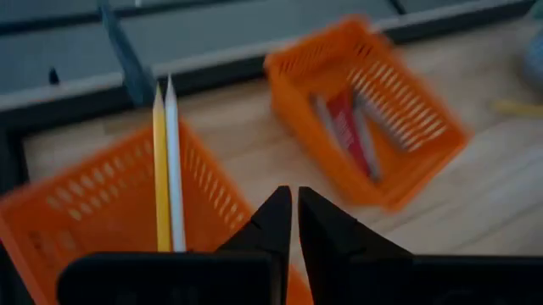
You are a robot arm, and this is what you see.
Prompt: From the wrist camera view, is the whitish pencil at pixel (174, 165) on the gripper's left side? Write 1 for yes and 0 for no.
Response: 1

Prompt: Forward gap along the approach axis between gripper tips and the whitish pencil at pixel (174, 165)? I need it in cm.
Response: 7 centimetres.

